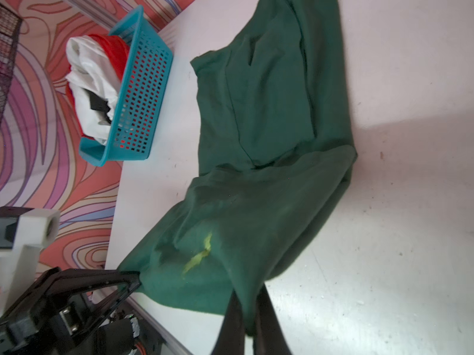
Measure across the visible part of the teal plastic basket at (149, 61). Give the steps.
Physical size ≈ 30.7 cm
Edges: (111, 160), (148, 23)
Size in pixels = √((148 − 111)² + (160 − 23)²) = 142 px
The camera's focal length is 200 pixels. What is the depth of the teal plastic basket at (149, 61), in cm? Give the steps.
Distance = focal length × physical size / size in pixels = 200 × 30.7 / 142 = 43.2 cm
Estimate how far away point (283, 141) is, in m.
0.255
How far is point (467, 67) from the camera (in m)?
0.173
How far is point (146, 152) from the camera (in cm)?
51.7
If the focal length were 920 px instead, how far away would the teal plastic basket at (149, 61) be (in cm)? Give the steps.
Distance = focal length × physical size / size in pixels = 920 × 30.7 / 142 = 198.9 cm
